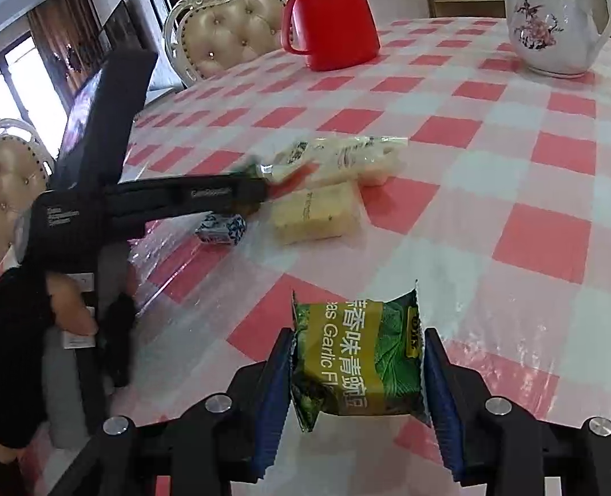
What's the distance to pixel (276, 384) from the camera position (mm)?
91 mm.
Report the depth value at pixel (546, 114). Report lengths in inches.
10.7 in.
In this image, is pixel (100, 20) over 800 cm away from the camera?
No.
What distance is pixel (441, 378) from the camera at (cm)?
8.7 cm.
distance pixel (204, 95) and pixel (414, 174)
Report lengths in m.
0.598 m.
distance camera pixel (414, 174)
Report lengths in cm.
25.7 cm.
